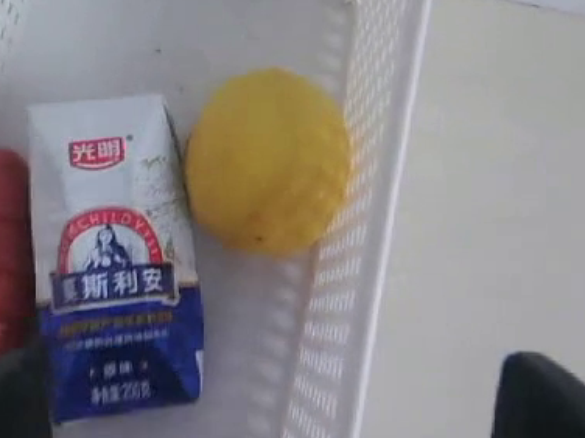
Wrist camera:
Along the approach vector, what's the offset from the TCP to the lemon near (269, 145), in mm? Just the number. 127
